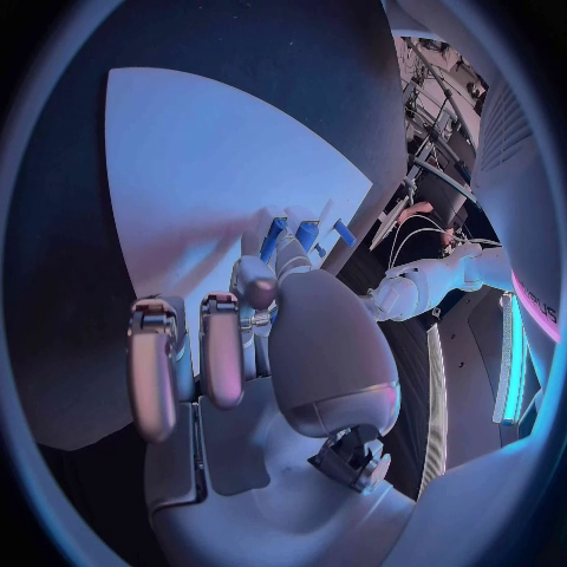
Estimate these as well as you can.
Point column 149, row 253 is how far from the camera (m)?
0.080
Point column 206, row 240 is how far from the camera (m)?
0.111
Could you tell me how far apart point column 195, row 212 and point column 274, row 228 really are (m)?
0.065
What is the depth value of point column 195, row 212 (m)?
0.090
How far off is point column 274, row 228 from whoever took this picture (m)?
0.132
